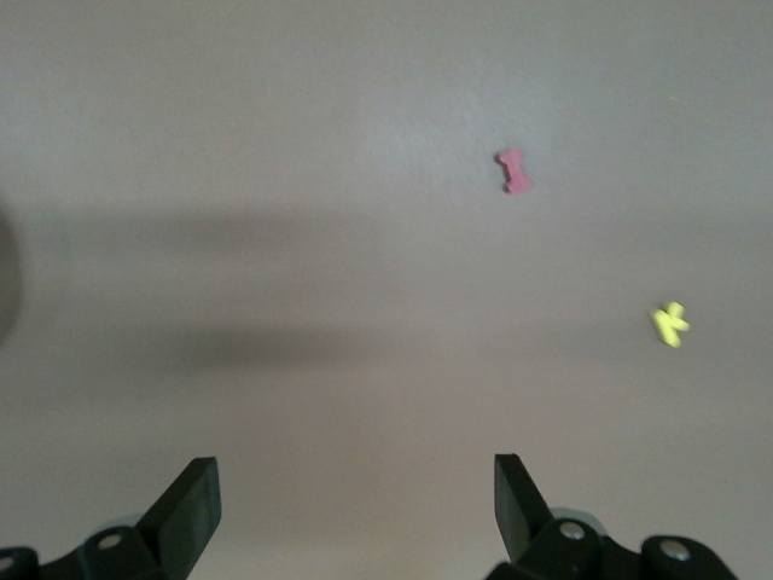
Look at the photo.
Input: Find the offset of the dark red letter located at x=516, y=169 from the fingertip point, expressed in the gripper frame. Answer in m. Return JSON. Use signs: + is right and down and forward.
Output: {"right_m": 0.106, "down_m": -0.128, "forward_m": 0.193}
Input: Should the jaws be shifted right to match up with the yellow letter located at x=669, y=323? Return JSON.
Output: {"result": true}
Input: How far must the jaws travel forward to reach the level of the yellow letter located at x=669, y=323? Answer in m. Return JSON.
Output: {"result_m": 0.213}
